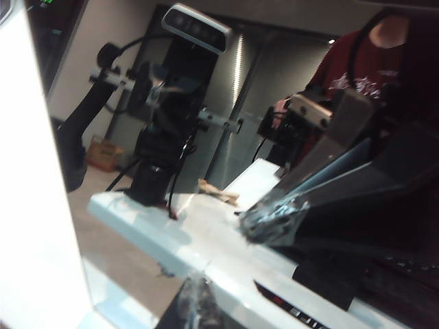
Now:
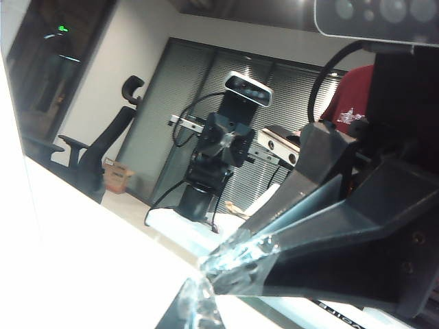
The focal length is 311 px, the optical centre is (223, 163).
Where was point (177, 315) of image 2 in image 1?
on the gripper
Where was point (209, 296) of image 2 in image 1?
on the gripper
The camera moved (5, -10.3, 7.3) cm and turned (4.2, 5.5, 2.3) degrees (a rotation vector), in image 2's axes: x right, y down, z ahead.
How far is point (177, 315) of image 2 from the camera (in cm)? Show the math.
Match in image 1: it moves with the camera, so can't triangulate
Estimated depth ≈ 8.0 cm
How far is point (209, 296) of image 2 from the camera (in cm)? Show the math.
Match in image 1: it moves with the camera, so can't triangulate
Estimated depth ≈ 8.6 cm
